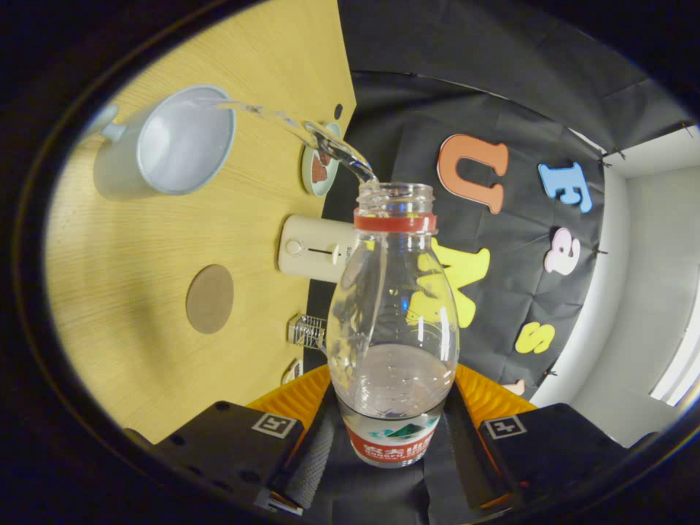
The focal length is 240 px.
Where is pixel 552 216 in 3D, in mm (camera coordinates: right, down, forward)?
(888, -254, 769)

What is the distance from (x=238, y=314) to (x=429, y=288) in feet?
1.170

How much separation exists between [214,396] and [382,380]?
335 millimetres

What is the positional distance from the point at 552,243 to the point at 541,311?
0.387 meters

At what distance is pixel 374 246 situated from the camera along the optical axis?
3.55 inches

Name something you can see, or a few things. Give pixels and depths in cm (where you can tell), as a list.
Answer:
- round brown coaster (210, 298): 27.2 cm
- white toaster-like appliance (313, 248): 44.0 cm
- clear plastic bottle (393, 321)
- wooden table (138, 292)
- pale blue cup (170, 142)

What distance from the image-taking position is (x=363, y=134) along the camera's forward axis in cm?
72.4

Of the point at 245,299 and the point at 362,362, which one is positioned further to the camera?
the point at 245,299

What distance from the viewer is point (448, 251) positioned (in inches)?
31.24

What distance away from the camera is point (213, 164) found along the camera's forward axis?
8.23 inches

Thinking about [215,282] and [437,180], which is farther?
[437,180]

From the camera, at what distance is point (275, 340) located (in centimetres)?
53.8

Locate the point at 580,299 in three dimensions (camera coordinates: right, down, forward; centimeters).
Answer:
(125.6, 22.6, 84.1)

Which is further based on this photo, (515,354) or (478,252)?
(515,354)

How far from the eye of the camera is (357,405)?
0.091 meters

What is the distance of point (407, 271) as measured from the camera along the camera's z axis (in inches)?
3.39

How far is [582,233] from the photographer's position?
77.7cm

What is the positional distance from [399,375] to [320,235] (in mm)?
379
